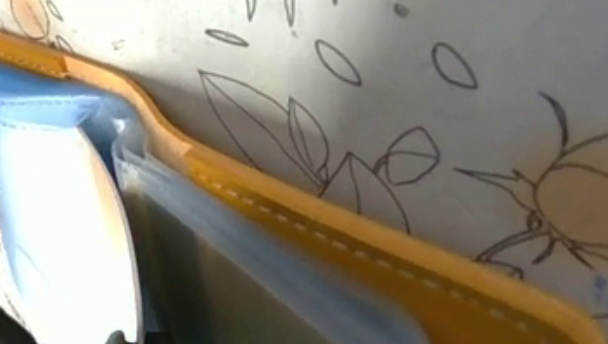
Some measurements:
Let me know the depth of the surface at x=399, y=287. 105 millimetres.
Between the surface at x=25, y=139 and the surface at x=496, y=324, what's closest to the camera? The surface at x=496, y=324.
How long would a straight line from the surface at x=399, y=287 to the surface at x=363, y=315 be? 7 millimetres.
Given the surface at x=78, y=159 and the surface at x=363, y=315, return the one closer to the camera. The surface at x=363, y=315.
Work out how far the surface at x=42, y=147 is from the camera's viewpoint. 141 millimetres.
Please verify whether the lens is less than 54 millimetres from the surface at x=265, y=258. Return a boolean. False
